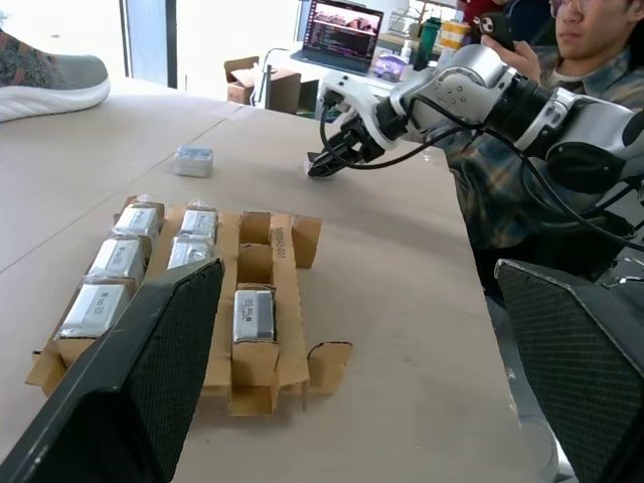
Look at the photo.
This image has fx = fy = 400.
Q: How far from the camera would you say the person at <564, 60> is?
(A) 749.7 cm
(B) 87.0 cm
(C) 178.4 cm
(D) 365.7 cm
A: (B)
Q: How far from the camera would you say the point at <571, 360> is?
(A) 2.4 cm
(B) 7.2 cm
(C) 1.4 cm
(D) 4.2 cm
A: (B)
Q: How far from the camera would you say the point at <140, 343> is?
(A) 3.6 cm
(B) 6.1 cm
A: (B)
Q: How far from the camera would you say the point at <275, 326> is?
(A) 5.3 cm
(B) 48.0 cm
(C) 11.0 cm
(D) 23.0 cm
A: (D)
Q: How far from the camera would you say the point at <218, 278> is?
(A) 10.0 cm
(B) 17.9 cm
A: (A)
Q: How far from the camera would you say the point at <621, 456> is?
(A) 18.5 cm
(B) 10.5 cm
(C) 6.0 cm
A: (C)
